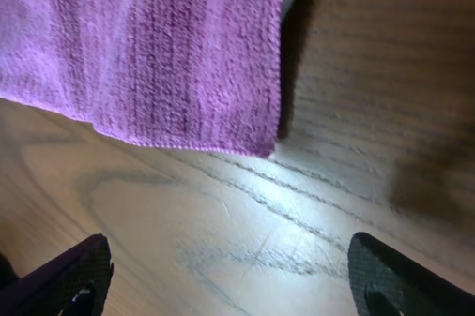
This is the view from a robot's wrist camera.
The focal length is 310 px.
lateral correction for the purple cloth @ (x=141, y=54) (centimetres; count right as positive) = -4
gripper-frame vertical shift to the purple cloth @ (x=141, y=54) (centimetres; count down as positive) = -5
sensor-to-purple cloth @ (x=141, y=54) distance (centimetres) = 13
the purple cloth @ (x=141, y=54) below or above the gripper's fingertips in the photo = above
